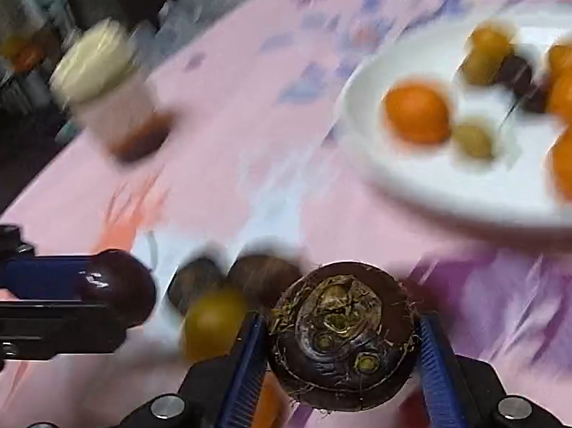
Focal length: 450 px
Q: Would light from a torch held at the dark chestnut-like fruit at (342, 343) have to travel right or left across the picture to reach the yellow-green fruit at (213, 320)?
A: left
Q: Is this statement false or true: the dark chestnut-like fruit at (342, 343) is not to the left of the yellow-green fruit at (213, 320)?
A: true
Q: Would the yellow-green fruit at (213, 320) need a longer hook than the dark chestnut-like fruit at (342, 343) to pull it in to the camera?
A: yes
